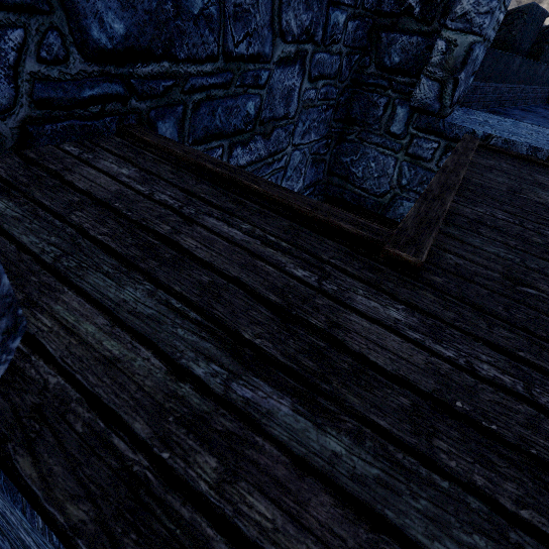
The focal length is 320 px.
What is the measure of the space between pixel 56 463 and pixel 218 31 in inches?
120

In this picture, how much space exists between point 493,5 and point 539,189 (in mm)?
2862

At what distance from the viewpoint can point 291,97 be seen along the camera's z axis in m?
3.95

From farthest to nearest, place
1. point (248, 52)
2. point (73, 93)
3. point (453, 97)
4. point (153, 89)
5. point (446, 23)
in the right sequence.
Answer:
1. point (453, 97)
2. point (446, 23)
3. point (248, 52)
4. point (153, 89)
5. point (73, 93)

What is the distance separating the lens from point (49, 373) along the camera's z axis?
0.81 meters

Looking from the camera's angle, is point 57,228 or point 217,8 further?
point 217,8

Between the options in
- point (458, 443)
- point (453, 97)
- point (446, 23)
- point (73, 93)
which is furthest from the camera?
point (453, 97)

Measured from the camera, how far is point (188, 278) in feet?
3.80

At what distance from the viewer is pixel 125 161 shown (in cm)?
178

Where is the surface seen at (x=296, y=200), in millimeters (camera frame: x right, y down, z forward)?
(113, -391, 1681)

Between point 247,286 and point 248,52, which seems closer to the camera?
point 247,286

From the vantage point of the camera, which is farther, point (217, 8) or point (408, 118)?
point (408, 118)

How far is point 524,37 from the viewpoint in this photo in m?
7.06

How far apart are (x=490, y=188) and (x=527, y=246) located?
951mm

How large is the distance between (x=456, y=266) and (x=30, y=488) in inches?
66.2

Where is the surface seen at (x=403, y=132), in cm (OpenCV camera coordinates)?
(211, -233, 523)

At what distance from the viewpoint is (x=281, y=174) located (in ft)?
15.3

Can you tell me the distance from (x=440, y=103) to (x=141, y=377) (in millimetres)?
5368

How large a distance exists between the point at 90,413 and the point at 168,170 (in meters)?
1.39

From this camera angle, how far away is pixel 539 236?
1.98 m

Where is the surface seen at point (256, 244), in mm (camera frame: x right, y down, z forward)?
(-77, -130, 1392)

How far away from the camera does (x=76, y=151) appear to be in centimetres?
176

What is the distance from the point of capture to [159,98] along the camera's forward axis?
95.3 inches
